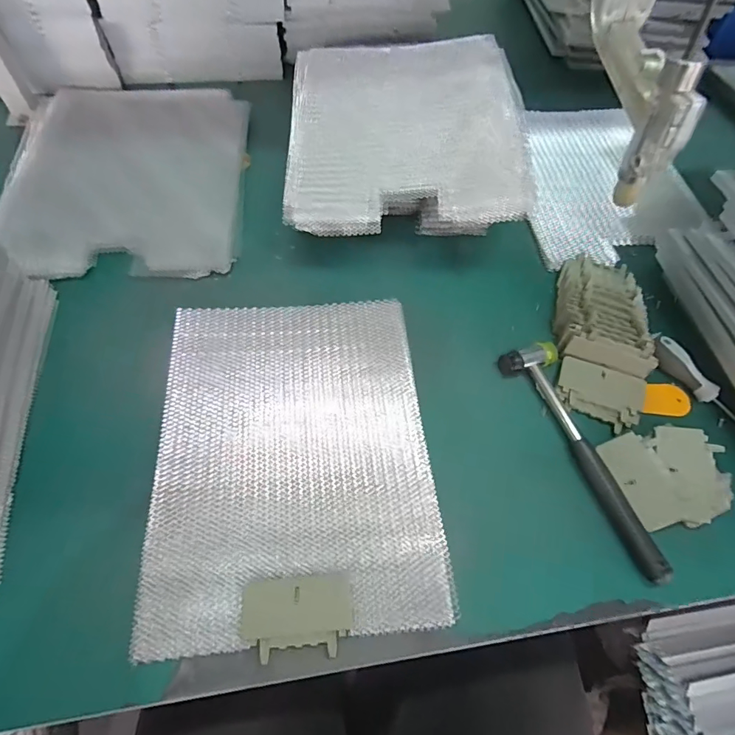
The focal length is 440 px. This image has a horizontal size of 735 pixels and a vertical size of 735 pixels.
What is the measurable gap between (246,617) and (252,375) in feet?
0.730

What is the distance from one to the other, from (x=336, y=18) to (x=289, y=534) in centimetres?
77.3

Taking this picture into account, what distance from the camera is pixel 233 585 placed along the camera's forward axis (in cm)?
36.4

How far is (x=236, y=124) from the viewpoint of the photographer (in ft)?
2.126

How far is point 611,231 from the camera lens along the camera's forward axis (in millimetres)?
603

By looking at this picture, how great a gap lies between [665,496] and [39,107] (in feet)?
3.051

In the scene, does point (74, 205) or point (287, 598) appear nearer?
point (287, 598)

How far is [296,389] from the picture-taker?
0.461 m

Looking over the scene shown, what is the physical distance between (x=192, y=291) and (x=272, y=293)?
0.297 feet

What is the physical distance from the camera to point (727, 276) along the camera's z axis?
44.6 cm

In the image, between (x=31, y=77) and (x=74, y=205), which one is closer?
(x=74, y=205)

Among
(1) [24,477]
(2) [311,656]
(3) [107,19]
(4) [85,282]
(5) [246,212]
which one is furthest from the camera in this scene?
(3) [107,19]

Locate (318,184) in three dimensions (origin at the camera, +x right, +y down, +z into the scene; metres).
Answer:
(-0.053, -0.197, 0.479)

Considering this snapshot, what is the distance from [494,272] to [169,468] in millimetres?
434

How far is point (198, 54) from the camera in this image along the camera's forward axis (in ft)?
2.250

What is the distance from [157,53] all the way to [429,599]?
0.831 meters

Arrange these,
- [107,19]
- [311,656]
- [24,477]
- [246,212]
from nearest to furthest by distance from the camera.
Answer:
[311,656] → [24,477] → [246,212] → [107,19]

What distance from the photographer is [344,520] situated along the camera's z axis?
0.395m

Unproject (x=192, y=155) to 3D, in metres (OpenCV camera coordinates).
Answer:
(-0.237, -0.287, 0.602)

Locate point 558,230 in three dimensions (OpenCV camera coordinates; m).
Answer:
(0.254, -0.182, 0.591)

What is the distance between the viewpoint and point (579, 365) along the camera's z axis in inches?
19.14

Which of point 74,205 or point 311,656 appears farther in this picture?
point 74,205

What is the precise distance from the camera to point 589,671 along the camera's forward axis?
97.2cm
